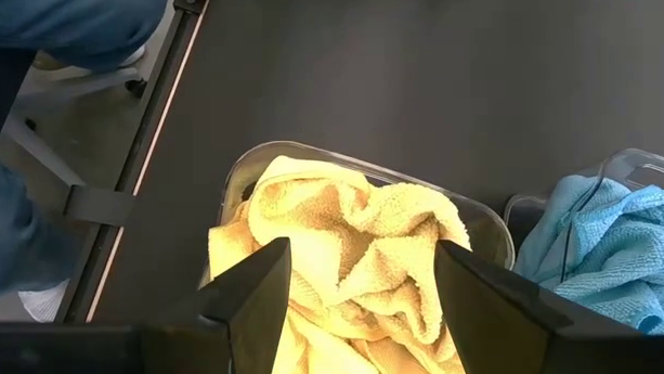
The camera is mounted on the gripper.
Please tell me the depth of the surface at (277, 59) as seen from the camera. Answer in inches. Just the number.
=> 12.3
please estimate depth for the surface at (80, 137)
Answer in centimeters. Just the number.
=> 102.1
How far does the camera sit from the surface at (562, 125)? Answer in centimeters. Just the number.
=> 36.3
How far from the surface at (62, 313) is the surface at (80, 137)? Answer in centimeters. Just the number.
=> 97.5
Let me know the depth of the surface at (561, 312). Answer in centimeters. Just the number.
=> 6.2
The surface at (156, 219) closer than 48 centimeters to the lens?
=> yes
